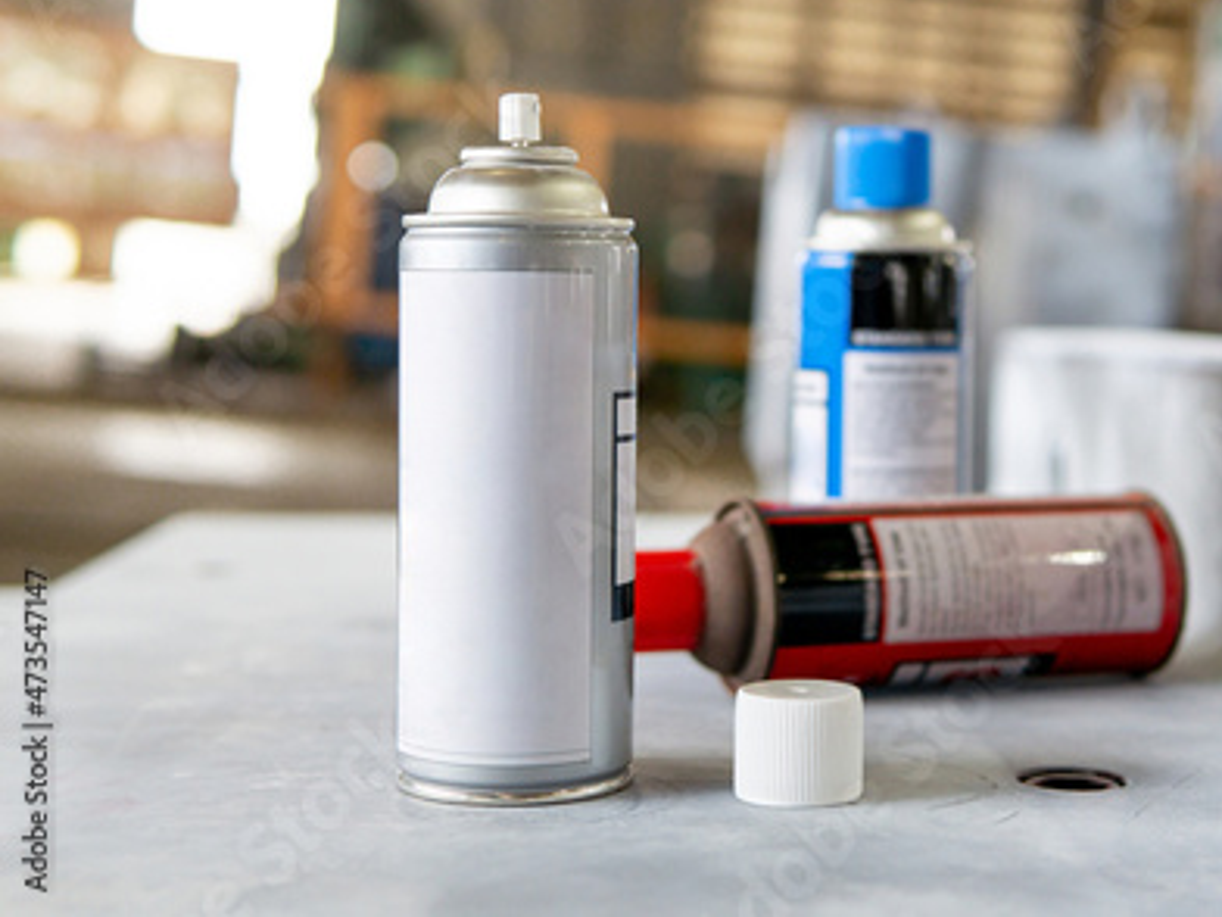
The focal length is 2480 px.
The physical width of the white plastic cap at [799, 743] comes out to 3.5 centimeters.
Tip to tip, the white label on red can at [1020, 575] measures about 9.3 centimeters.
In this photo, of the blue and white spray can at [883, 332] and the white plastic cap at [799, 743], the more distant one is the blue and white spray can.
